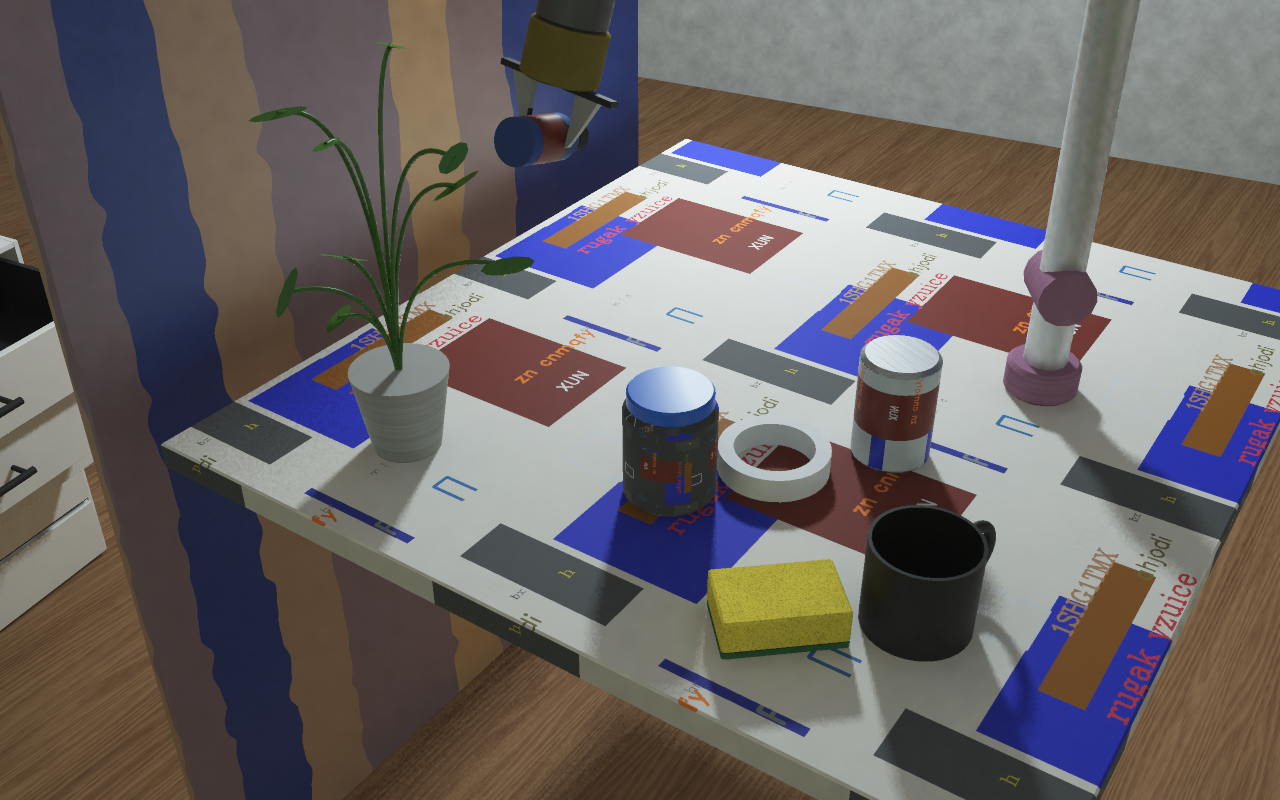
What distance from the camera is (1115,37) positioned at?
1112mm

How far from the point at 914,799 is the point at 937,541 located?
227mm

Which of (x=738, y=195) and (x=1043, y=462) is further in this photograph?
(x=738, y=195)

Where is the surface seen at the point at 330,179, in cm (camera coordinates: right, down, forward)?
(-34.6, -24.6, 145.7)

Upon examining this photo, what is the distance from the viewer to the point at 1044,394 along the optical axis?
4.243ft

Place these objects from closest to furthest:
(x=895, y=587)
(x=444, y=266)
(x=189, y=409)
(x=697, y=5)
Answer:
(x=895, y=587)
(x=444, y=266)
(x=189, y=409)
(x=697, y=5)

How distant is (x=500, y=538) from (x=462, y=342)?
341mm

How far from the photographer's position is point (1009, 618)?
1.047m

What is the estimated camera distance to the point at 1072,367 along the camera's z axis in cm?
130.0

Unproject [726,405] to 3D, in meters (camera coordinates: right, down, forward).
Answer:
(0.087, 0.006, 1.307)

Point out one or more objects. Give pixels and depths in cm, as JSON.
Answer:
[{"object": "can", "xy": [895, 403], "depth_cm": 116.5}]

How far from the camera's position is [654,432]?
43.51 inches

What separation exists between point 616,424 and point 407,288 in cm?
46.7

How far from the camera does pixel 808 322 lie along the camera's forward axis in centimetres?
144.6

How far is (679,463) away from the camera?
3.672 feet

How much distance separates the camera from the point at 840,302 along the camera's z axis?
148.4 cm

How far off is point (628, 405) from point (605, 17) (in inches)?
13.25

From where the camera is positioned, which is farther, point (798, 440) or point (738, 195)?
point (738, 195)
